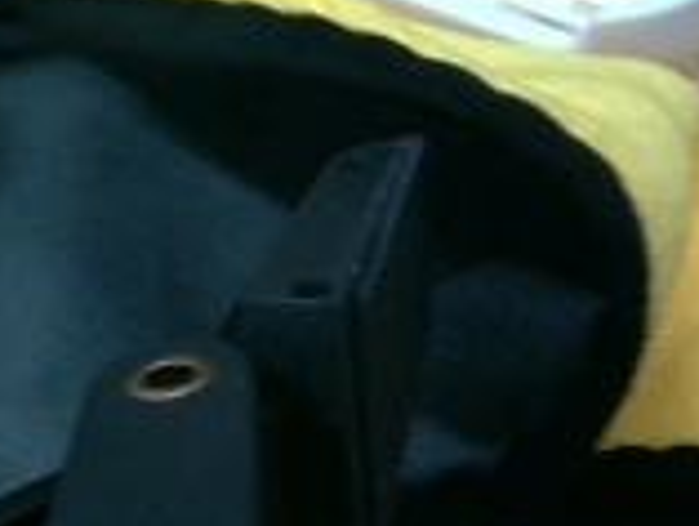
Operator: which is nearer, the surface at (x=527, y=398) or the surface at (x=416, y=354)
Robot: surface at (x=416, y=354)
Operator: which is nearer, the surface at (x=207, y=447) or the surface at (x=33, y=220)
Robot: surface at (x=207, y=447)
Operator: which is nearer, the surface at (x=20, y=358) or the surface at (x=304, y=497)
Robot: surface at (x=304, y=497)
